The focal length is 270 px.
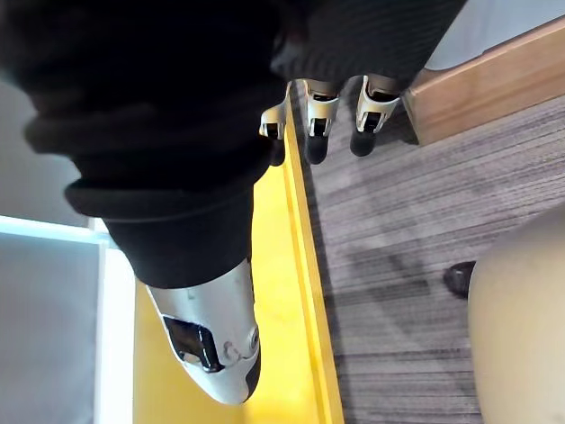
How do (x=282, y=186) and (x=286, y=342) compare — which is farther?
(x=282, y=186)

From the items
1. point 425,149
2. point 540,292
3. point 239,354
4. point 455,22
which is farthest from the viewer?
point 425,149

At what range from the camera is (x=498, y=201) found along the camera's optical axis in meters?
0.52

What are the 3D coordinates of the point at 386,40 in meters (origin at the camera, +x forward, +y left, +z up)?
(0.058, -0.021, 0.035)

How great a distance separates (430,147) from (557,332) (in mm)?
551

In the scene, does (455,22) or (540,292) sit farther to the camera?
(455,22)

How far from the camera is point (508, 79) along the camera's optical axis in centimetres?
45.0

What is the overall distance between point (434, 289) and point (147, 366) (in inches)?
23.34

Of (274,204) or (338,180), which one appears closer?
(274,204)

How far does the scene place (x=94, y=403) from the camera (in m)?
0.80

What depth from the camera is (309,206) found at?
69.8 centimetres

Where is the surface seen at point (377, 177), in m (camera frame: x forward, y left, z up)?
(0.636, -0.215, 0.078)

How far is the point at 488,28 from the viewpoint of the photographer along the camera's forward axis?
1.172 ft

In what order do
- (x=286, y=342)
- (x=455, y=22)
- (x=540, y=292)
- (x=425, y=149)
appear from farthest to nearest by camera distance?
1. (x=425, y=149)
2. (x=286, y=342)
3. (x=455, y=22)
4. (x=540, y=292)

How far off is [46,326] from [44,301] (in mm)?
72

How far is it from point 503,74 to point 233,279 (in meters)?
0.56

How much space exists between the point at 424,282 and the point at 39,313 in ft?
3.29

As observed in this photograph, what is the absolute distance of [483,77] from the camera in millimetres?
438

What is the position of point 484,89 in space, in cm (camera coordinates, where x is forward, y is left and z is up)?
(46.1, -32.6, 19.7)

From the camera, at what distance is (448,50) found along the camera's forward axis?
1.253ft

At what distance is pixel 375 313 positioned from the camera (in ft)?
1.86

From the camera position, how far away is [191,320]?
0.06 metres

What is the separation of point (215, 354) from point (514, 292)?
14.6cm
